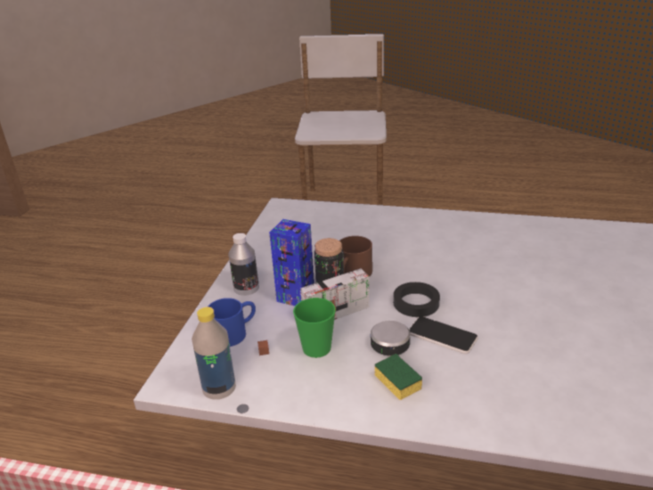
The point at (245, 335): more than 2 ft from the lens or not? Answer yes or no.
yes
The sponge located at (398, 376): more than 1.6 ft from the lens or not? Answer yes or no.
yes
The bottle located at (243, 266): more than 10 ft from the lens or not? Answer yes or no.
no
